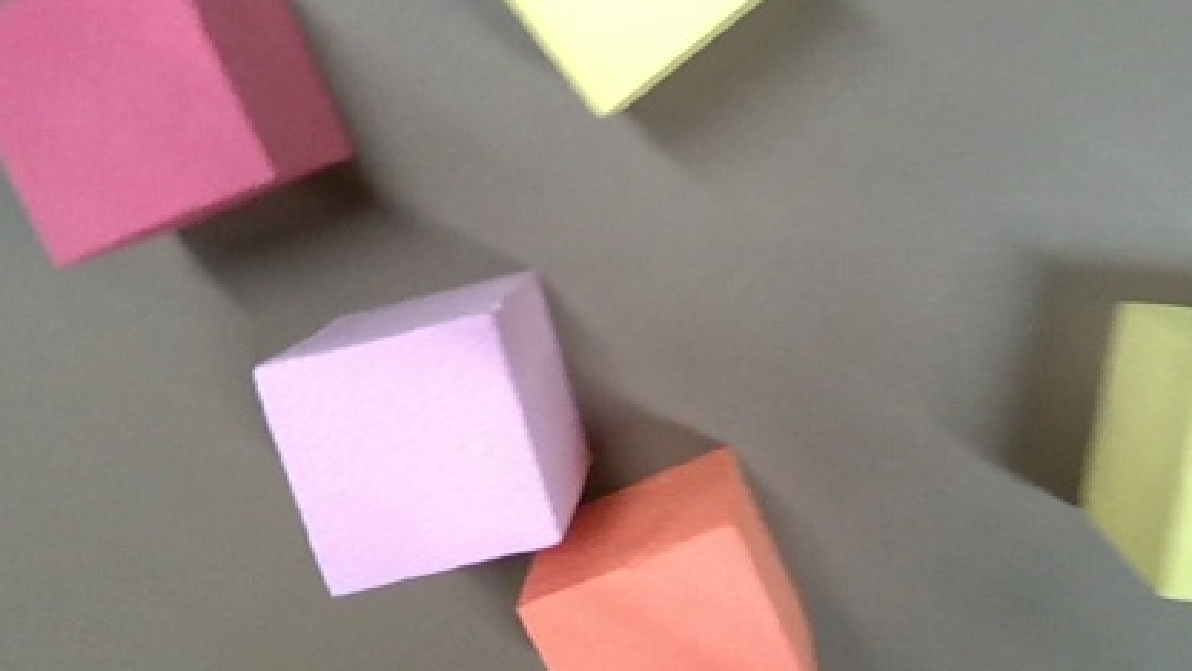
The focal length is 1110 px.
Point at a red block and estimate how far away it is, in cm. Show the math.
Pixel: (147, 93)
Opposite edges: (1, 157), (295, 23)
Span in the image = √((295 − 1)² + (157 − 23)²) = 323 px
Physical span ≈ 8.0 cm
Distance from the camera = focal length × physical span ÷ span in the image = 1110 × 8.0 ÷ 323 = 27.5 cm
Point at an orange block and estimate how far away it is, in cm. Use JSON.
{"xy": [663, 617], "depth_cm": 27.6}
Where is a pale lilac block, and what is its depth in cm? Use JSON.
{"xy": [428, 431], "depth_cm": 26.1}
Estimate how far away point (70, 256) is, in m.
0.260
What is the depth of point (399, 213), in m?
0.315
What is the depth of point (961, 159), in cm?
30.6
